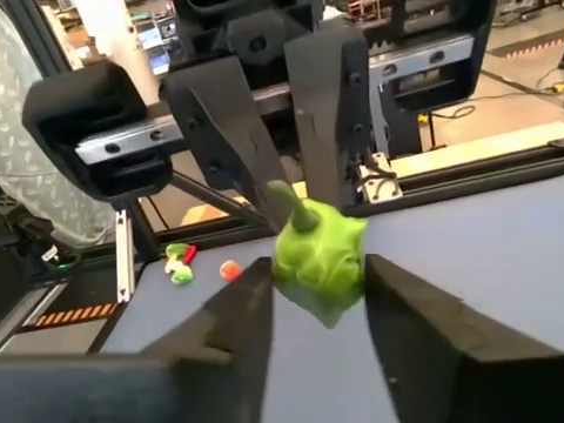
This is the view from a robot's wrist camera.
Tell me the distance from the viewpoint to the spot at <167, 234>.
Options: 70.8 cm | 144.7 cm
70.8 cm
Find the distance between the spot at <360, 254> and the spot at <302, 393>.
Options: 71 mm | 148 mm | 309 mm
309 mm
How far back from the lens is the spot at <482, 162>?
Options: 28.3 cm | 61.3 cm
61.3 cm
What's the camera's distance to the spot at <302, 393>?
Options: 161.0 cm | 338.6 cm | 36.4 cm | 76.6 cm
36.4 cm
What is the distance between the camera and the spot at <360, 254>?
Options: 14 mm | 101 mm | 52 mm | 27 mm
101 mm
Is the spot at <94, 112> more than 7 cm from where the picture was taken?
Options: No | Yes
Yes
